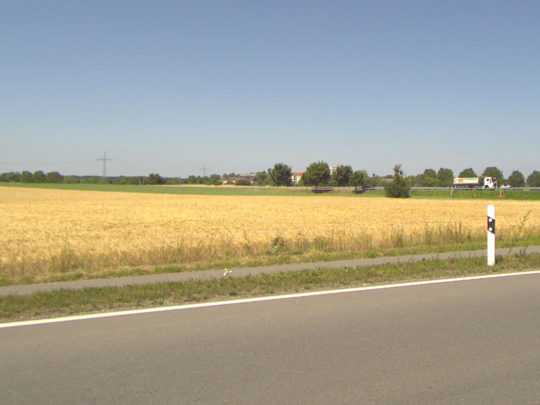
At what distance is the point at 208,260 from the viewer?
1296 centimetres

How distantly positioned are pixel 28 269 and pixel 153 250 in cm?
302

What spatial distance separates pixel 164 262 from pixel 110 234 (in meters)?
2.87

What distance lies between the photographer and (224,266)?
40.5ft

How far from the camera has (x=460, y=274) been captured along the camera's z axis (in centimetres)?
735

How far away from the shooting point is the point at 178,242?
1385cm

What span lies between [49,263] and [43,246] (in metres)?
0.63

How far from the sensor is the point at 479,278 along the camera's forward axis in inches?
278

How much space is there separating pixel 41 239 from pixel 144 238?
2662mm

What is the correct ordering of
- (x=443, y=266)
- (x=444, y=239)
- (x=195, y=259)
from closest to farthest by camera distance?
1. (x=443, y=266)
2. (x=195, y=259)
3. (x=444, y=239)

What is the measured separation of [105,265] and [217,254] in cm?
295

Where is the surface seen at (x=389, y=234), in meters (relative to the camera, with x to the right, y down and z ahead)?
(4.00, 1.01, 16.44)

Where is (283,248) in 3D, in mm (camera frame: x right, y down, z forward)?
(422, 1295, 14869)

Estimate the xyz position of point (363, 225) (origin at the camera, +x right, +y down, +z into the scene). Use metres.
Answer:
(3.22, 0.77, 16.88)

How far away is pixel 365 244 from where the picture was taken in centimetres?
1586

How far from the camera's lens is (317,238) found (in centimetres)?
1568

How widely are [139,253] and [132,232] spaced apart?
1.52 meters

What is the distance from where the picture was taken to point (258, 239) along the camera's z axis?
595 inches

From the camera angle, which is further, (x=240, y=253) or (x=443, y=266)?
(x=240, y=253)

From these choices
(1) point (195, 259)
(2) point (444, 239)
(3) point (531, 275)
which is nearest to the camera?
(3) point (531, 275)

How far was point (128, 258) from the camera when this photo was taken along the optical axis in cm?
1348

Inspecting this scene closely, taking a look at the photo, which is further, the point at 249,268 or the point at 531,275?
the point at 249,268
